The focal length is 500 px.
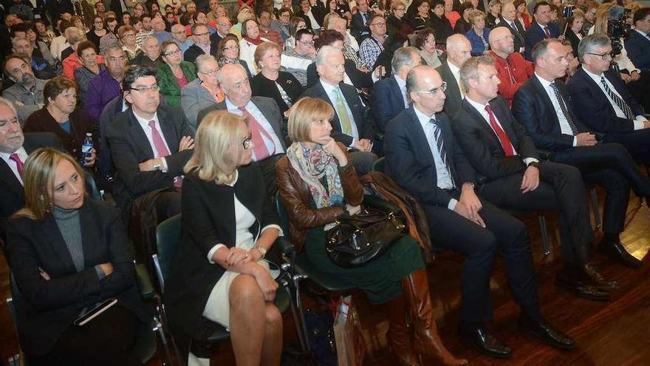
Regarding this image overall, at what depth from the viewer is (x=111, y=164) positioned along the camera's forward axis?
141 inches

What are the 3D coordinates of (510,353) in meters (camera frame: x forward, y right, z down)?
(2.45, 0.90, 0.83)

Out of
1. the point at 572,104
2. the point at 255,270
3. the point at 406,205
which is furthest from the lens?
the point at 572,104

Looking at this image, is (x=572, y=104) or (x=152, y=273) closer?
(x=152, y=273)

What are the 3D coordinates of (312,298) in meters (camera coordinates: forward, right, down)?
(2.73, -0.07, 0.62)

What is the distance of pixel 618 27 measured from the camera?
4.98 metres

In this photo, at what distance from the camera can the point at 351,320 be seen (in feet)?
7.07

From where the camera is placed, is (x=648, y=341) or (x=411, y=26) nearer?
(x=648, y=341)

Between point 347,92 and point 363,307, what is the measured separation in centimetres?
183

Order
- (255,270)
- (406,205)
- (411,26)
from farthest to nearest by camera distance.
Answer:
(411,26) > (406,205) > (255,270)

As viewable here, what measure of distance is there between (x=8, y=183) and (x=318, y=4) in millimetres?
7385

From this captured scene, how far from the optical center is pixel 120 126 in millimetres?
3225

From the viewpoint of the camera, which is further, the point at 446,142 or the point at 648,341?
the point at 446,142

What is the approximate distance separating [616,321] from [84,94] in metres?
5.00

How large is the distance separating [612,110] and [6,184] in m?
4.13

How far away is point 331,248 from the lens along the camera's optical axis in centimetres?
245

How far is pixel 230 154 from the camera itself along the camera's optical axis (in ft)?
7.70

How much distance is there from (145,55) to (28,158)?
3499 millimetres

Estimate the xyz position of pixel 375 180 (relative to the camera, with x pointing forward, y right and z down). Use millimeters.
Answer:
(2807, 282, -12)

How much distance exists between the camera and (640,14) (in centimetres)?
550

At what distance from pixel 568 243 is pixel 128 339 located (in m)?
2.42

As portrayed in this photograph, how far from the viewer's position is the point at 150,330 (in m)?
2.21

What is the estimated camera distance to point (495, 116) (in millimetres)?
3258
